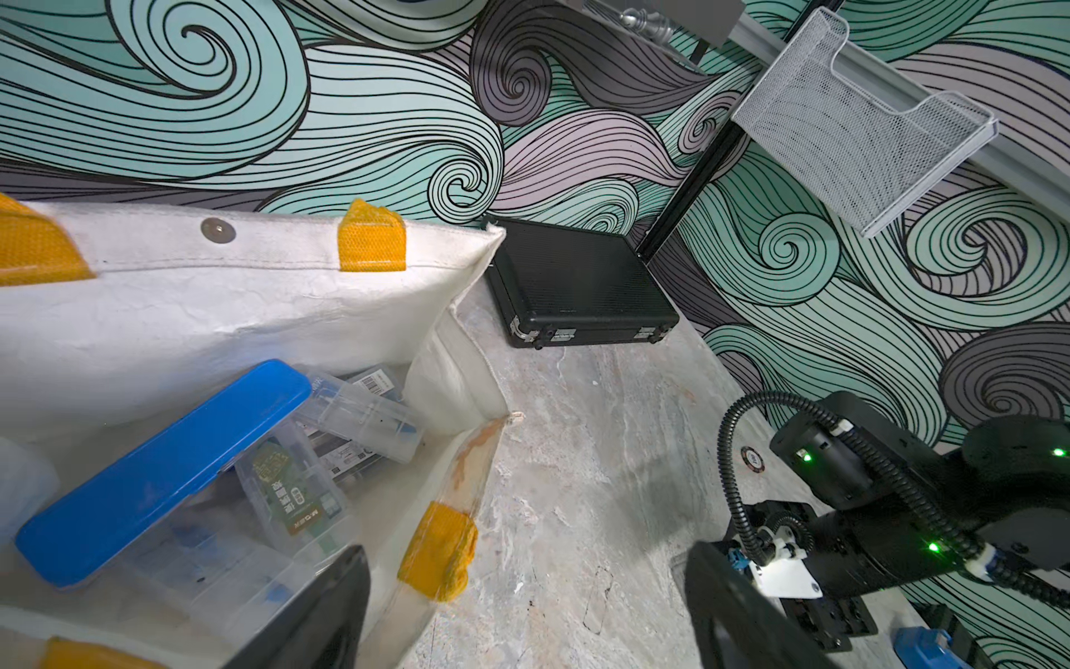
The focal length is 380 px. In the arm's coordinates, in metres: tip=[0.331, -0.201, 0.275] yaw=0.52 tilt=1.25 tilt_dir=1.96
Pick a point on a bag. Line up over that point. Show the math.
Bag: pixel (150, 300)
Spot straight below the gripper: (394, 665)
Gap right in the image ≈ -0.168 m
Gap up in the image ≈ 0.113 m
Image right, in the arm's axes = (cos(yaw), sin(yaw)) = (cos(0.52), sin(0.52)) = (0.868, 0.497)
Image up, in the arm's axes = (-sin(yaw), cos(yaw)) = (-0.497, 0.868)
Move = gap right × image right + gap up × image up = -0.168 × (0.868, 0.497) + 0.113 × (-0.497, 0.868) = (-0.202, 0.015) m
Target = tip + move = (0.331, -0.201) + (-0.202, 0.015) = (0.129, -0.186) m
Length of the move = √((-0.202)² + 0.015²) = 0.203 m
Lined up before moving (within 0.02 m)? 0.203 ≥ 0.02, so no
